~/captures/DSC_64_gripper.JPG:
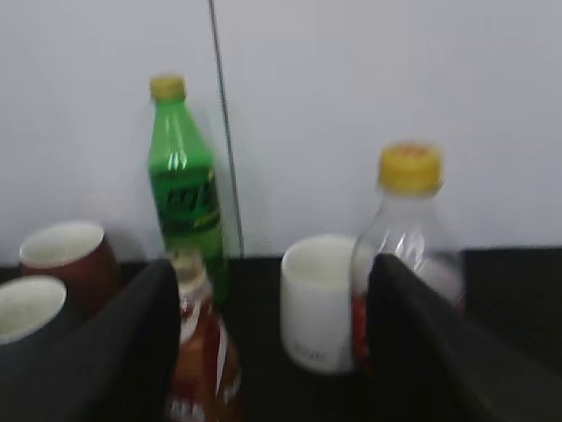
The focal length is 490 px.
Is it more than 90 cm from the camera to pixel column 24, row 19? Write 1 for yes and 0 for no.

0

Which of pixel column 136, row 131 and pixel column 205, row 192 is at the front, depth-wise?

pixel column 205, row 192

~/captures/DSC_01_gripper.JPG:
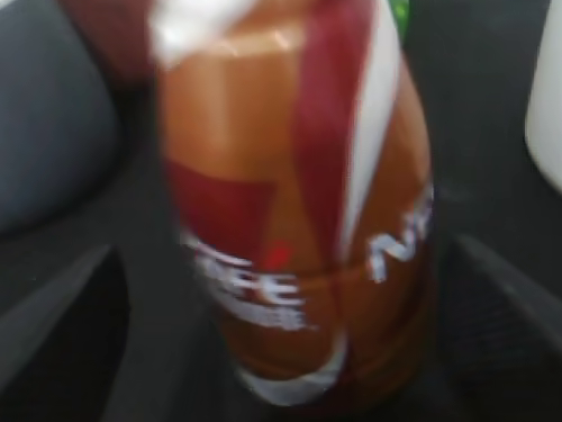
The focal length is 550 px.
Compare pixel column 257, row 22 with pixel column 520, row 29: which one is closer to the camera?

pixel column 257, row 22

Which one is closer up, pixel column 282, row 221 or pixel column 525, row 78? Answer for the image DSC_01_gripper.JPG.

pixel column 282, row 221

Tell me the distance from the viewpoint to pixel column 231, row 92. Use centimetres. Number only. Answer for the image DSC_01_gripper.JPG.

8.6

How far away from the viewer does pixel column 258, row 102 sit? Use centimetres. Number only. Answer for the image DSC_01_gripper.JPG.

8.6

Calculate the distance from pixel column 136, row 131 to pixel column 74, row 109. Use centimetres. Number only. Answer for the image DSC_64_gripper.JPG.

6.4

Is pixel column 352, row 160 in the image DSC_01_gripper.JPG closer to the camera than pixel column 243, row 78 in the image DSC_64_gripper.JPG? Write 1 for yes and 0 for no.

1

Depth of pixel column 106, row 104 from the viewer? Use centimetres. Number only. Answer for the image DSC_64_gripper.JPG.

48.9

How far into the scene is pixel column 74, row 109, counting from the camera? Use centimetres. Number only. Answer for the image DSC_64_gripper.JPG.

49.4

